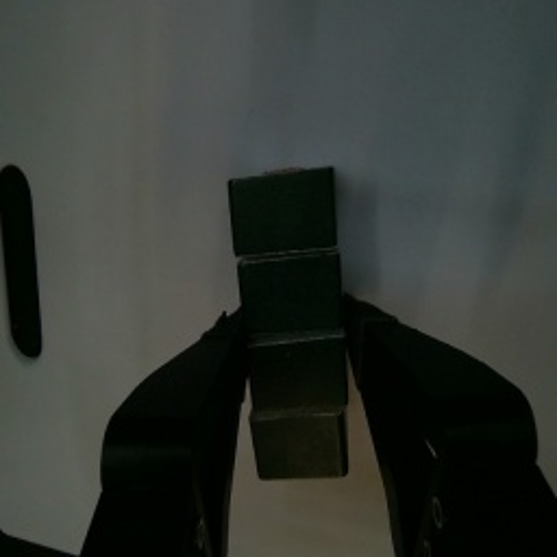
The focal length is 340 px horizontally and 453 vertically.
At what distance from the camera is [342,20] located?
142mm

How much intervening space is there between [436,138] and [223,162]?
9.6cm

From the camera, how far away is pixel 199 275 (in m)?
0.176

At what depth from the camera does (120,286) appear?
18.7 cm

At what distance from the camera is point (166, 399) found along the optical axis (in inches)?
3.11

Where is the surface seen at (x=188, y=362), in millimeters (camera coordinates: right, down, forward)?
(-26, 17, 95)

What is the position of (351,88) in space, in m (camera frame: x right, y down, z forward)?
(0.031, -0.062, 0.146)

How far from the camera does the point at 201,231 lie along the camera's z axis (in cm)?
17.2

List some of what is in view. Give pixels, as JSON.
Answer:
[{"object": "roll", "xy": [288, 242]}]

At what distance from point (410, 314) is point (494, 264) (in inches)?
1.53

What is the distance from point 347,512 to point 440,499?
4.52 inches

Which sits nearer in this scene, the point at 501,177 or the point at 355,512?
the point at 501,177

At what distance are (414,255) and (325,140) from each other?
0.056 m

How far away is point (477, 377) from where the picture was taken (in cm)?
8.0

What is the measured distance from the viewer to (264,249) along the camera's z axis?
126 mm

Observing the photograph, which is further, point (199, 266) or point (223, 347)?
point (199, 266)

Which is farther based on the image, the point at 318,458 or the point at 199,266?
the point at 199,266

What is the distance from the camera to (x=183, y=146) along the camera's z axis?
0.166m
